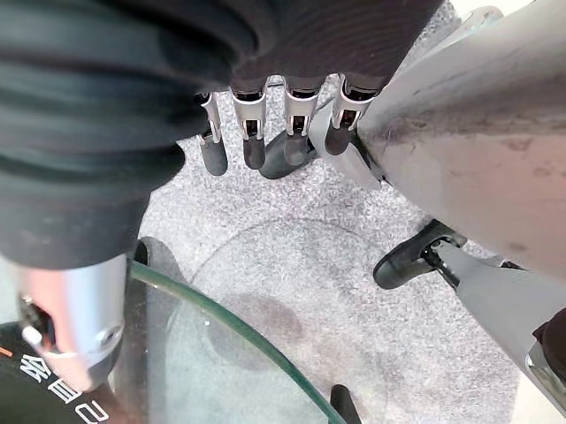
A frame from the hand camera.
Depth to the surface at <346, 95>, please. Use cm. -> 11.8 cm
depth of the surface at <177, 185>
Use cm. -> 57.0 cm
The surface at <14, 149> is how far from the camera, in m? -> 0.044 m
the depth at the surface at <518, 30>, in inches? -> 3.0 in
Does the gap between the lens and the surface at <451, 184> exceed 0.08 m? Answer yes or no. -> yes
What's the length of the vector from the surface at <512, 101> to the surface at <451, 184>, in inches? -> 1.4 in
